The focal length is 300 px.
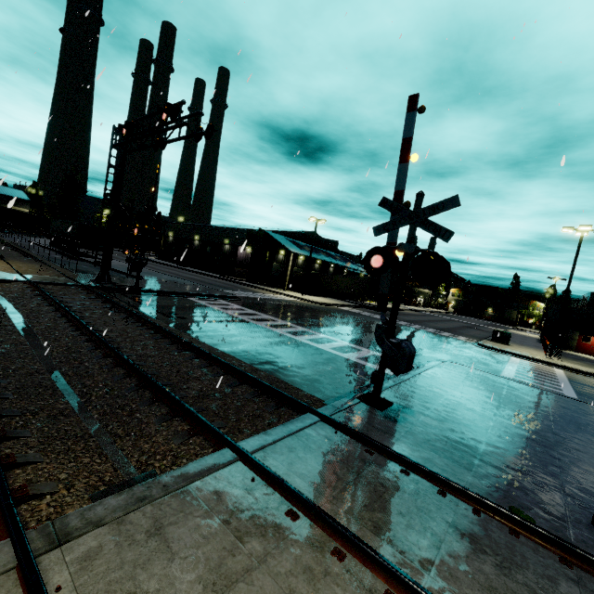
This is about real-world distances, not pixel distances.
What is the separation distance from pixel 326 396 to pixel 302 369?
1.93 meters

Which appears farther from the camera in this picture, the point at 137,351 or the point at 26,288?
the point at 26,288

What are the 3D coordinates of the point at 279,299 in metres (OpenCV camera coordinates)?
(-1.79, 0.24, 31.00)

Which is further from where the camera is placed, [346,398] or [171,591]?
[346,398]

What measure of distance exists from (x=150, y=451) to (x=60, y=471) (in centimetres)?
104

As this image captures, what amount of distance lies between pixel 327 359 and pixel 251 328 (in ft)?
15.1

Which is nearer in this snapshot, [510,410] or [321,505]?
[321,505]

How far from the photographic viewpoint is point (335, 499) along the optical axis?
3846 millimetres

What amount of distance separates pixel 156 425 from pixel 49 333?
5925 millimetres

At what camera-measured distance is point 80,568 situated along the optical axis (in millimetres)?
2502

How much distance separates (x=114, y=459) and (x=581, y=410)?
45.2ft

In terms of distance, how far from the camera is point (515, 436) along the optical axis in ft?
22.8

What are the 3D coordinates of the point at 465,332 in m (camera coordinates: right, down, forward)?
(19.12, 4.06, 33.72)

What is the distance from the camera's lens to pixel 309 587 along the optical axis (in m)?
2.71

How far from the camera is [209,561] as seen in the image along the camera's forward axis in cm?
276

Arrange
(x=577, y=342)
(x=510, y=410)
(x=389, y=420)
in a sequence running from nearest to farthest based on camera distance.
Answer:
(x=389, y=420)
(x=510, y=410)
(x=577, y=342)

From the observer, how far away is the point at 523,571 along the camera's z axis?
3316 millimetres

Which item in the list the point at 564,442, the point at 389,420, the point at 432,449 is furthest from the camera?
the point at 564,442

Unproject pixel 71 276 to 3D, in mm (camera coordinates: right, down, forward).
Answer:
(-13475, -1250, 17781)

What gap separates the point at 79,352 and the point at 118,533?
233 inches

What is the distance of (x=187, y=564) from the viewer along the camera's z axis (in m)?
2.70

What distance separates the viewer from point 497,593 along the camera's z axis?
2.99 m

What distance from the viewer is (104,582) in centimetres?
243
